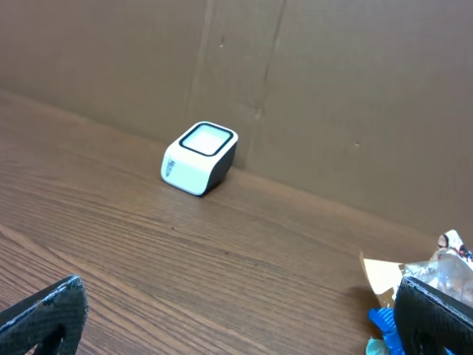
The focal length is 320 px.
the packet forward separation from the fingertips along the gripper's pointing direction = 220 millimetres
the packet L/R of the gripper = right
